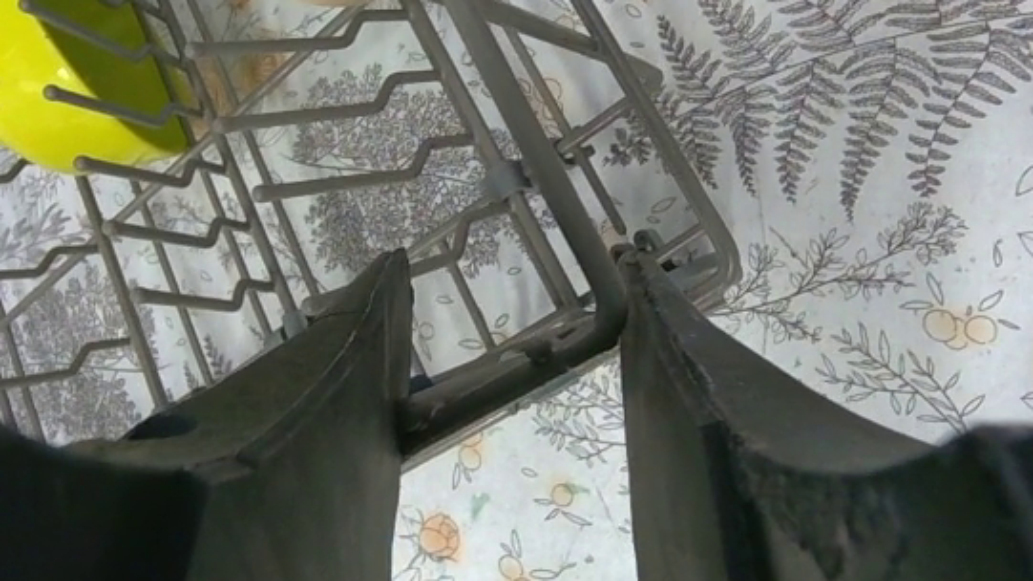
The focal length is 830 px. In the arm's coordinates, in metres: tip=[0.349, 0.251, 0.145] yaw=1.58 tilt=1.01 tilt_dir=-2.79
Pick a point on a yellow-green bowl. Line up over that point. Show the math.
Yellow-green bowl: at (2, 54)
Where the gripper would land: (721, 247)
Error right in the picture ≈ -0.205 m
Error up in the picture ≈ 0.065 m
Picture right, in the arm's axes = (cos(yaw), sin(yaw)) = (cos(1.58), sin(1.58)) = (-0.009, 1.000)
Picture up, in the arm's axes = (-sin(yaw), cos(yaw)) = (-1.000, -0.009)
Move = error right · picture right + error up · picture up = -0.205 · (-0.009, 1.000) + 0.065 · (-1.000, -0.009) = (-0.063, -0.206) m
New position = tip + move = (0.349, 0.251) + (-0.063, -0.206) = (0.286, 0.045) m
Length of the move = √((-0.063)² + (-0.206)²) = 0.215 m
Lined up to begin with (within 0.02 m)? 0.215 ≥ 0.02, so no
